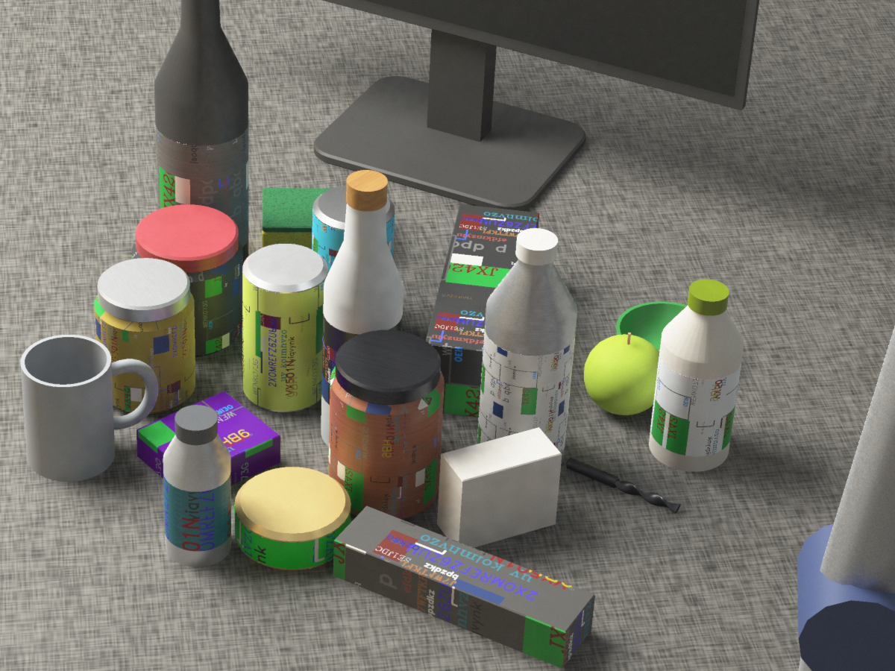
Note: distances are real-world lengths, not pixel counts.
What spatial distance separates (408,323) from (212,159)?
0.215 meters

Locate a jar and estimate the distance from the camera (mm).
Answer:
(148, 329), 1849 mm

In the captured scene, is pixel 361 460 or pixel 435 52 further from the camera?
pixel 435 52

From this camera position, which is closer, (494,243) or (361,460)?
(361,460)

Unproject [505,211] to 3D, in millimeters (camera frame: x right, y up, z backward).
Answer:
(49, 105, -2046)

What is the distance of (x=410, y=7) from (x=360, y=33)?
24.6 centimetres

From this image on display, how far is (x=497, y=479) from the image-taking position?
1758 mm

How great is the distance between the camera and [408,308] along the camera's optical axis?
6.686ft

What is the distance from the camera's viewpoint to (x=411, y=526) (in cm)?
174.9

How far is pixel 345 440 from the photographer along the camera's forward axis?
1.769 m

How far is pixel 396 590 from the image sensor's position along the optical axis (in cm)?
172.7

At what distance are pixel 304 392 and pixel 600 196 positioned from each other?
0.427 m

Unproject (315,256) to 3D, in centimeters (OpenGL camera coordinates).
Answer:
(-10.2, 6.2, -187.5)

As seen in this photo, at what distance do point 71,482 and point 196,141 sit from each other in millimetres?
304

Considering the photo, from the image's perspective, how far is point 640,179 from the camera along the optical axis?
7.304 feet

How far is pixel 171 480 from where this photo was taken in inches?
67.61

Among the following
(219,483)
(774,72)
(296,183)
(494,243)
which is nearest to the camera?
(219,483)

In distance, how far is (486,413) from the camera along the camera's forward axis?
1836 mm
